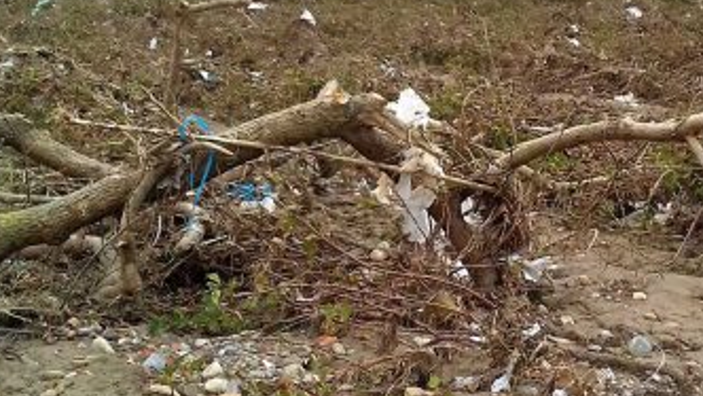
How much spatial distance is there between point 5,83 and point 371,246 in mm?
3978

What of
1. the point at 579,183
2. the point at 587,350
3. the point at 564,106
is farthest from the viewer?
the point at 564,106

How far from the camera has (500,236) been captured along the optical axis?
12.2ft

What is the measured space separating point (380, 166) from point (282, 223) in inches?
15.4

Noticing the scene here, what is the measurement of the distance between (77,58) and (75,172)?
5076mm

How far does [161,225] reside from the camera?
3.89 metres

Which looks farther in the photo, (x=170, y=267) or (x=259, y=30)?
(x=259, y=30)

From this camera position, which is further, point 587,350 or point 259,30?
point 259,30

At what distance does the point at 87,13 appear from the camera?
13.7 m

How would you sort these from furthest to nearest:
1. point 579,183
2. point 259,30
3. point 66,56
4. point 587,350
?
point 259,30
point 66,56
point 579,183
point 587,350

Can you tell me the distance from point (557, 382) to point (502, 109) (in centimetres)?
158

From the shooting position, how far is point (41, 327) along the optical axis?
11.9ft

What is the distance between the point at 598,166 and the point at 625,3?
8195 millimetres

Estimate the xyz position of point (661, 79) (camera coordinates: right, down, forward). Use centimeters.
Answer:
(226, -86, 823)

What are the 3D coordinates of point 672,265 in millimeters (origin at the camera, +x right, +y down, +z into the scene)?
(1212, 259, 4284)

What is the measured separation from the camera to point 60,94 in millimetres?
7049

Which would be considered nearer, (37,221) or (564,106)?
(37,221)

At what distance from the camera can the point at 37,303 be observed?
3719 mm

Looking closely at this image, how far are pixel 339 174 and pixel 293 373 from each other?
86.0 inches

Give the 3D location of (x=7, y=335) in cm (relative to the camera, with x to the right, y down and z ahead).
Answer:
(-100, 40, 359)

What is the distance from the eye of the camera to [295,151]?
3.72 meters

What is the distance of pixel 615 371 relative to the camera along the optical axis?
3252 mm

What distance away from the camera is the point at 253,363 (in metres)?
3.32
